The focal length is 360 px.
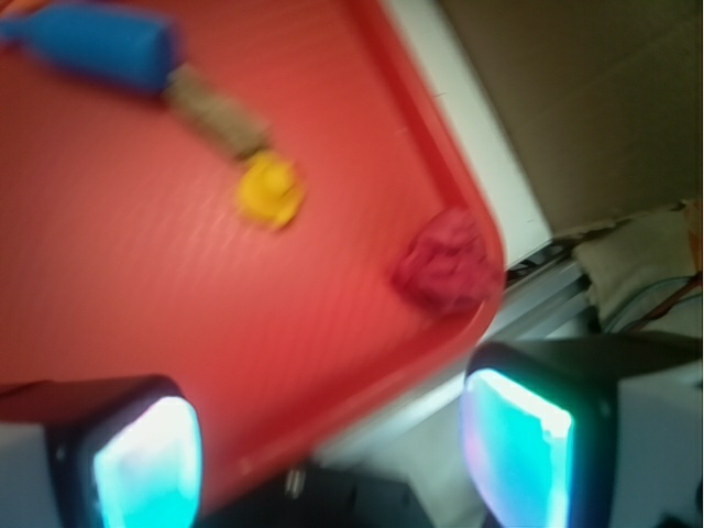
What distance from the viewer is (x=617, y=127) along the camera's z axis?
0.162 meters

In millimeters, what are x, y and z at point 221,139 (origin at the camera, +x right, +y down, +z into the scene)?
(-56, -65, 179)

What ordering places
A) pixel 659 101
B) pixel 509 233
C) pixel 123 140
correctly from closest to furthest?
pixel 659 101 → pixel 123 140 → pixel 509 233

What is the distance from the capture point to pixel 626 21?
13.4 centimetres

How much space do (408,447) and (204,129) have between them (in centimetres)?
20.4

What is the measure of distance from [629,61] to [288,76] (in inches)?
6.49

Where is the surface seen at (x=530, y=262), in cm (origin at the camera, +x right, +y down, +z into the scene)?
(12.3, -0.4, 22.4)

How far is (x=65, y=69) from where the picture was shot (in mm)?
175

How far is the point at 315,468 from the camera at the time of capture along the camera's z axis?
175 mm

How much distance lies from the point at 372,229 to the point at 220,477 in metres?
0.145

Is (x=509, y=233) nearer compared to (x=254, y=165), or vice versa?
(x=254, y=165)

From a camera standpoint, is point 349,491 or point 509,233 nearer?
point 349,491

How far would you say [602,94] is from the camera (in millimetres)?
161

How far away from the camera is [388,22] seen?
19.3 cm

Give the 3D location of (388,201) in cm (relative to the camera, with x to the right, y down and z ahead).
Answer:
(3.0, -3.8, 20.3)

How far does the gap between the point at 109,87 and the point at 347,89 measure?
127mm

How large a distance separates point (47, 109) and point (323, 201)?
15.2 centimetres

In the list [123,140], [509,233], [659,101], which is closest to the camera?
[659,101]

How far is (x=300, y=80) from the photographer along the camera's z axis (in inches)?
7.81

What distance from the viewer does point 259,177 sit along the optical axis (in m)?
0.171

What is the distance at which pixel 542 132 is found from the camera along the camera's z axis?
201mm

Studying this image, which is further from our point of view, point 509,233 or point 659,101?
point 509,233

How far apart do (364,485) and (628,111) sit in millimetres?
219
